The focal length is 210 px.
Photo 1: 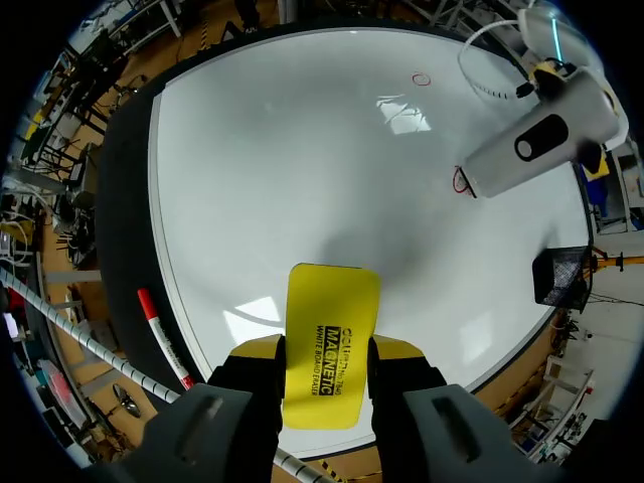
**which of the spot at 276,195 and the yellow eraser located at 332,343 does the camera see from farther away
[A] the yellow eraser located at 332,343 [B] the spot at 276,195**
B

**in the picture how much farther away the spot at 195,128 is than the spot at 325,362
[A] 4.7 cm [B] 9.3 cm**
B

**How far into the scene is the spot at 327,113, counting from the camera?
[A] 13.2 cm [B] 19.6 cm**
B

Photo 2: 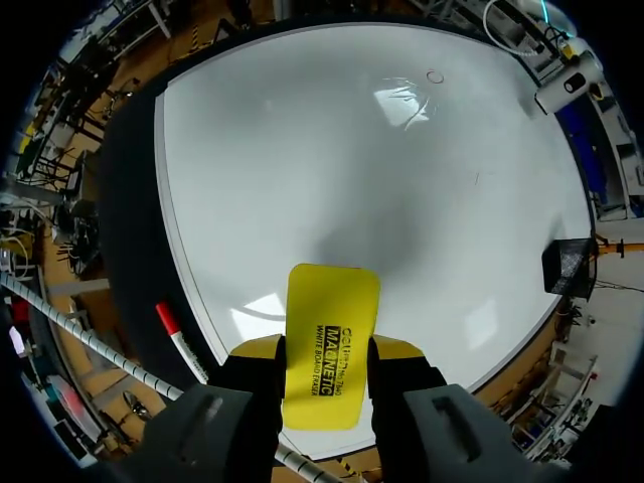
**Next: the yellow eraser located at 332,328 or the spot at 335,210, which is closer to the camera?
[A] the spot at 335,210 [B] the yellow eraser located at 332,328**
B

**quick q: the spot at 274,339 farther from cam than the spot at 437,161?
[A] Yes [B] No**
B

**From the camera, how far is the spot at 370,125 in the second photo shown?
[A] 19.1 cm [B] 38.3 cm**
A

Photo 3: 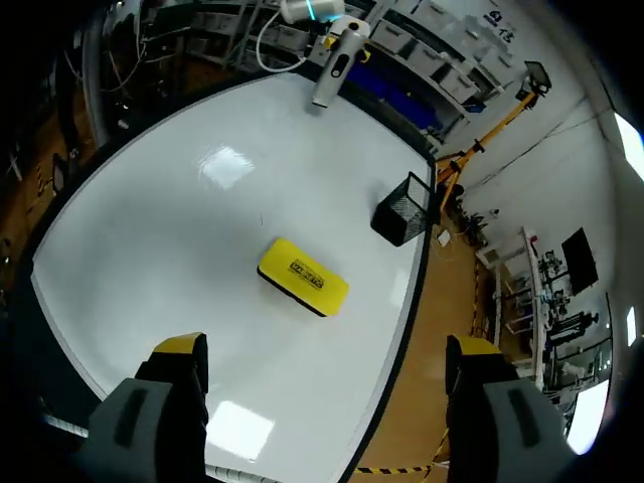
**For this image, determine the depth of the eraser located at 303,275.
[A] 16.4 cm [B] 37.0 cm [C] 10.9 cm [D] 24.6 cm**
D

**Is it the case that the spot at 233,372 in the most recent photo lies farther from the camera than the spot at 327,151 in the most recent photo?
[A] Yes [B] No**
B

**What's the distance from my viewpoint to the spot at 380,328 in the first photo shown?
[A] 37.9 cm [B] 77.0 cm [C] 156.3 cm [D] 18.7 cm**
D

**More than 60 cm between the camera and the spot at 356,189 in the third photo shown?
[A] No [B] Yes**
A

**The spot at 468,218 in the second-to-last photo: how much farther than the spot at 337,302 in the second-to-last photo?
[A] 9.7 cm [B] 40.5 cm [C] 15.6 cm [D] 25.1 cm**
A

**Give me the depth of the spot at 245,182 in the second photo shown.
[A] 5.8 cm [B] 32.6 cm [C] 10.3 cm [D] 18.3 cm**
D

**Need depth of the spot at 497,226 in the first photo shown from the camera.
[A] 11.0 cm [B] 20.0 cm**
B

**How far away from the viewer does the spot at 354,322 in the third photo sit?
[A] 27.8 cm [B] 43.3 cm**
A

